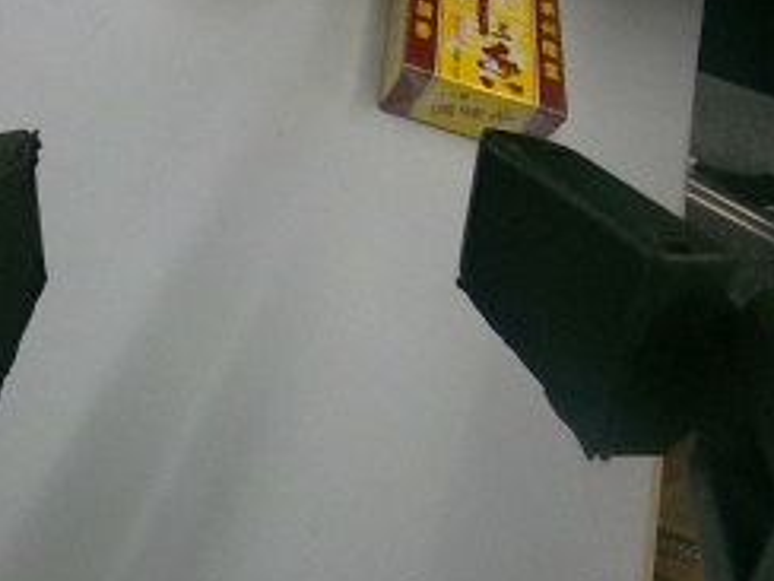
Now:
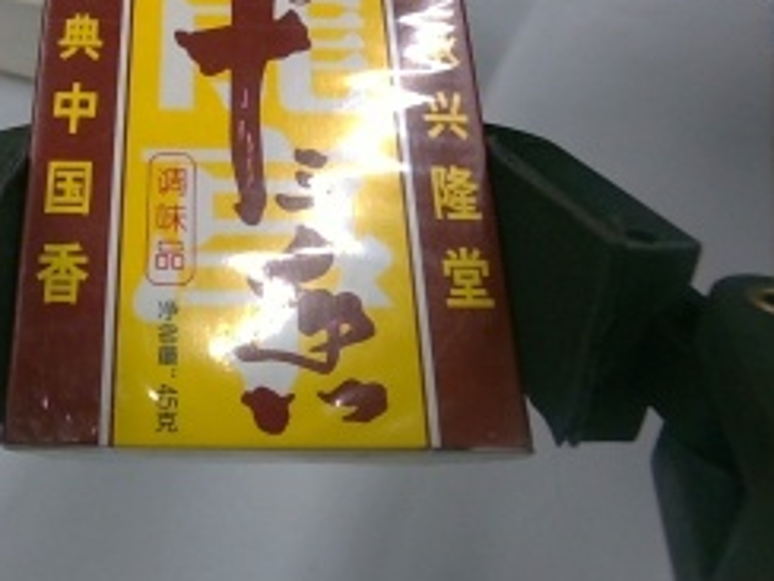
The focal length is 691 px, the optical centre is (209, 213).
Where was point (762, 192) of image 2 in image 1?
[683, 103]
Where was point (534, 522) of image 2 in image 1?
[504, 375]
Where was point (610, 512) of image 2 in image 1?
hidden
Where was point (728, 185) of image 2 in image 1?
[660, 93]
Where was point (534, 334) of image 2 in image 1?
on the gripper
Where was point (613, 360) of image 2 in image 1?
on the gripper
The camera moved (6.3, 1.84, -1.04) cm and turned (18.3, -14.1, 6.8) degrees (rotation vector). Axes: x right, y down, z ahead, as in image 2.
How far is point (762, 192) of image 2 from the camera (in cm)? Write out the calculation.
Match in image 1: (683, 103)
Lens distortion: small
Corrected for the turn = (683, 103) rotated by (-18.3, 14.1, -6.8) degrees = (972, 247)
Disparity in x = 972 - 762 = 210 px
Pixels from centre = 972 - 209 = 763 px
Depth = (focal length * move right - pixels from centre * move ahead) / disparity = (691 * 6.3 - 763 * (-1.04)) / 210 = (4353.3 - (-793.52)) / 210 = 5146.82 / 210 = 24.5 cm
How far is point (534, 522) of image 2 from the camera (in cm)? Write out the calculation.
Match in image 1: (504, 375)
Lens distortion: small
Corrected for the turn = (504, 375) rotated by (-18.3, 14.1, -6.8) degrees = (842, 629)
Disparity in x = 842 - 534 = 308 px
Pixels from centre = 842 - 209 = 633 px
Depth = (focal length * move right - pixels from centre * move ahead) / disparity = (691 * 6.3 - 633 * (-1.04)) / 308 = (4353.3 - (-658.32)) / 308 = 5011.62 / 308 = 16.3 cm
